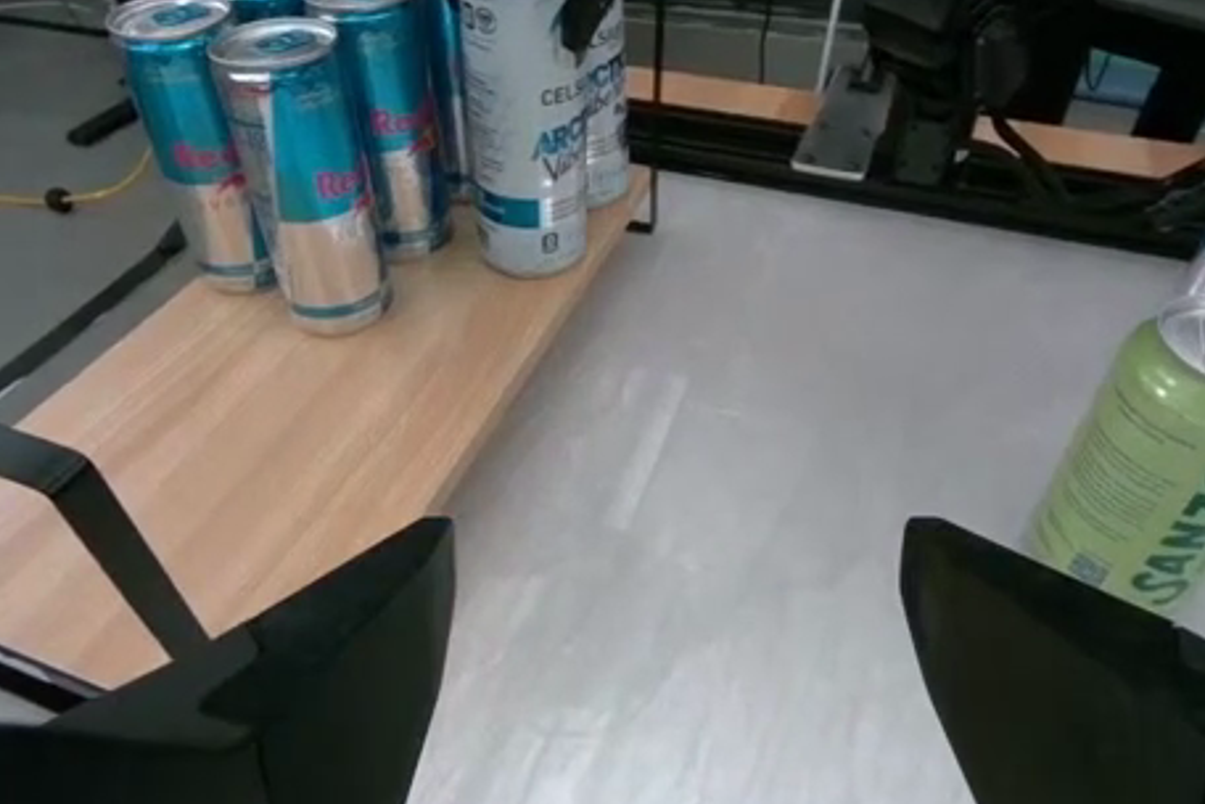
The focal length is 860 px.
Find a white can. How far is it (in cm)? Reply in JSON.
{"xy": [524, 93], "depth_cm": 37.9}
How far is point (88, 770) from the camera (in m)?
0.042
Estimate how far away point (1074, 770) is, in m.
0.073
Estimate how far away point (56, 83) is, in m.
2.885
